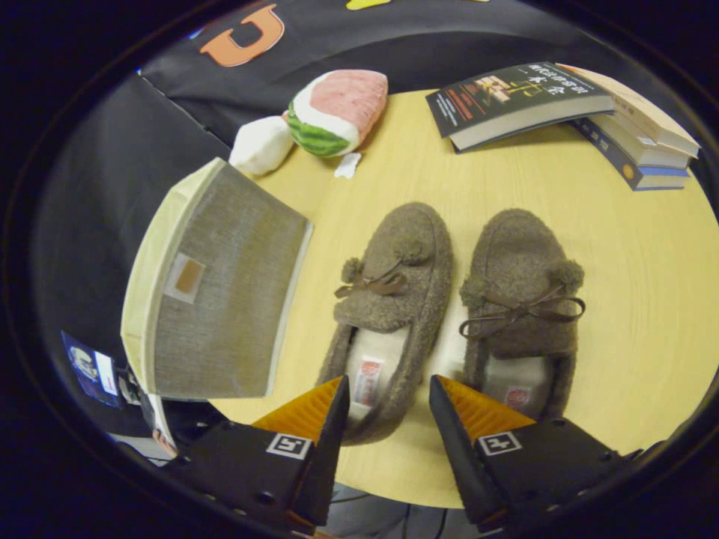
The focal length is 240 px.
<question>Depth estimate for the box @ (x=224, y=288), please. In cm, please.</question>
<answer>21.6 cm.</answer>
<question>Which one's further back, the watermelon plush @ (x=337, y=112) or the point at (x=220, y=364)?</question>
<answer>The watermelon plush @ (x=337, y=112).</answer>
<question>I need the actual distance from the watermelon plush @ (x=337, y=112) to the box @ (x=224, y=288), not the on-screen one. In cm, please.</question>
<answer>29.8 cm.</answer>
<question>Next, the distance between the point at (x=220, y=364) and the point at (x=601, y=257). In cm, please.</question>
<answer>40.0 cm.</answer>
<question>Can you tell how far the point at (x=246, y=409) is from the camera? In cm, please.</question>
<answer>27.8 cm.</answer>
